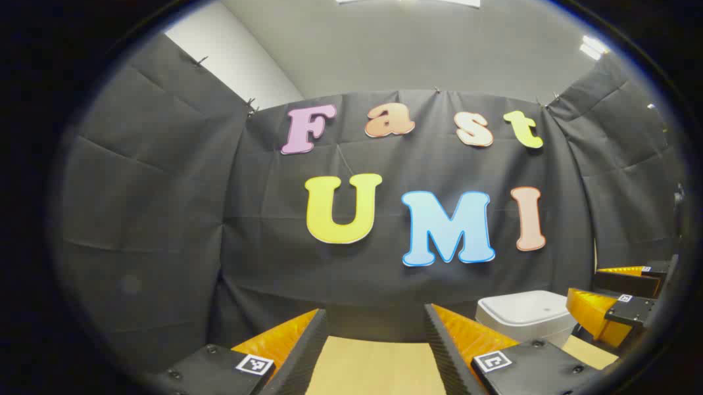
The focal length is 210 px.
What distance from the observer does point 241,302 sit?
83.7cm

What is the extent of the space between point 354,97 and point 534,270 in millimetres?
1263

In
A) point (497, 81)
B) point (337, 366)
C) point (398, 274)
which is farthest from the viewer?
point (497, 81)

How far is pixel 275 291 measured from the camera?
0.830 meters

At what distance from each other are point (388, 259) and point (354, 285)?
0.186 meters

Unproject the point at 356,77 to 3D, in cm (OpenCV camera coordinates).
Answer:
(1.9, -132.7, 174.4)

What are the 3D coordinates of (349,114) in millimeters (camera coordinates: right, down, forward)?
(-16, -485, 1000)

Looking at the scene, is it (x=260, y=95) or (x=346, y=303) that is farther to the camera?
(x=260, y=95)

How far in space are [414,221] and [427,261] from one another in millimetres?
184

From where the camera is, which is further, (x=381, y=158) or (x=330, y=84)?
(x=330, y=84)

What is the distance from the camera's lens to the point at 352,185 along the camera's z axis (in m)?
0.884

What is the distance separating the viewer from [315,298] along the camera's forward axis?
30.95 inches

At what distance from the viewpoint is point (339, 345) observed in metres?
0.646

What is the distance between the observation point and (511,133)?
71.0cm

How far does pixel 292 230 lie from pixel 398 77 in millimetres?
1802

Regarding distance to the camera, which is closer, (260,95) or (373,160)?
(373,160)

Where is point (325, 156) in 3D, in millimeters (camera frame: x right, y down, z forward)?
(-120, -215, 955)

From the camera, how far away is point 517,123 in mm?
706

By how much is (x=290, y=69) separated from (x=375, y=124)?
56.60 inches

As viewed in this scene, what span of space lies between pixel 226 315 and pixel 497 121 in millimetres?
1712

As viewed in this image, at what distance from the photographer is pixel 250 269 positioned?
870 millimetres

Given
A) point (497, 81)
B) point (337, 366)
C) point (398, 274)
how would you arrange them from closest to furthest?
point (337, 366) → point (398, 274) → point (497, 81)

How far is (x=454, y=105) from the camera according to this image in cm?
85.2
